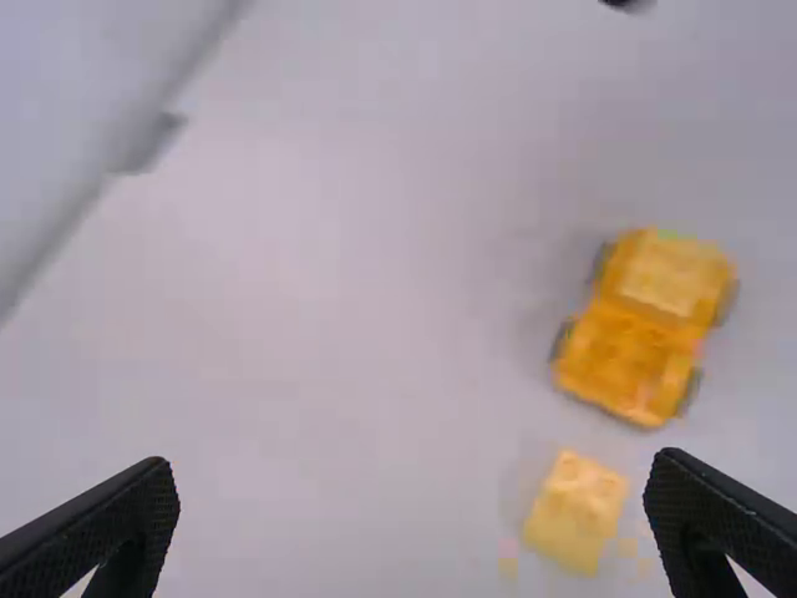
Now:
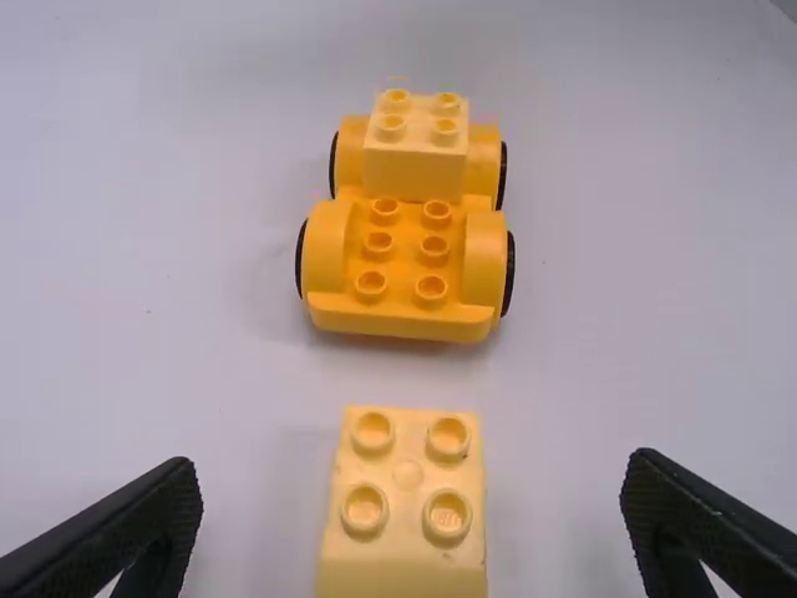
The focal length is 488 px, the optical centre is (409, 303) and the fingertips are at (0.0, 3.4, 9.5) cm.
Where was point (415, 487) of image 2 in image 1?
[581, 503]
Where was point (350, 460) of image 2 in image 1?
[554, 478]
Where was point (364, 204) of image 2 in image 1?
[609, 322]
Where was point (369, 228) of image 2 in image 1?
[607, 340]
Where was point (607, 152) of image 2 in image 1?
out of view
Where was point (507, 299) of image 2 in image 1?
[683, 408]
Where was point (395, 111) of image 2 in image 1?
[648, 264]
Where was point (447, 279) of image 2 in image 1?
[642, 391]
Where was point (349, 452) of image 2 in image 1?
[555, 474]
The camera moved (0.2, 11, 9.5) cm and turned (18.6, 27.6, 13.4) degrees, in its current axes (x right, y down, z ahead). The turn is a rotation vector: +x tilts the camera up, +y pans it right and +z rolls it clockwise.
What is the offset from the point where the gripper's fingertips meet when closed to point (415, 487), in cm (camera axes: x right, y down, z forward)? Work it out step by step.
In image 1: (581, 503)
Lens distortion: small
With the camera's turn undone = (581, 503) rotated by (-18.6, -27.6, -13.4) degrees = (414, 672)
Disparity in y = 672 - 487 = 185 px
Pixels from centre = 672 - 303 = 369 px
Depth = (focal length * move down - pixels from centre * move ahead) / disparity = (488 * 11 - 369 * 9.5) / 185 = (5368 - 3505.5) / 185 = 1862.5 / 185 = 10.1 cm
Right of the camera = (x - centre x) * depth / focal length = (415 - 409) * 10.1 / 488 = 0.1 cm
Down from the camera = (y - centre y) * depth / focal length = (487 - 303) * 10.1 / 488 = 3.8 cm
From the fingertips = (right, down, depth) - fingertips = (0.1, 3.8, 10.1) - (0.0, 3.4, 9.5) = (0.1, 0.4, 0.6) cm
Between the fingers? yes
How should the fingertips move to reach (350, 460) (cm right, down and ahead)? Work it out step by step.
In image 1: (554, 478)
Lens distortion: small
With the camera's turn undone = (554, 478) rotated by (-18.6, -27.6, -13.4) degrees = (380, 657)
Disparity in y = 657 - 460 = 197 px
Pixels from centre = 657 - 303 = 354 px
Depth = (focal length * move down - pixels from centre * move ahead) / disparity = (488 * 11 - 354 * 9.5) / 197 = (5368 - 3363) / 197 = 2005 / 197 = 10.2 cm
Right of the camera = (x - centre x) * depth / focal length = (350 - 409) * 10.2 / 488 = -1.2 cm
Down from the camera = (y - centre y) * depth / focal length = (460 - 303) * 10.2 / 488 = 3.3 cm
From the fingertips = (right, down, depth) - fingertips = (-1.2, 3.3, 10.2) - (0.0, 3.4, 9.5) = (-1.2, -0.1, 0.7) cm
Between the fingers? maybe
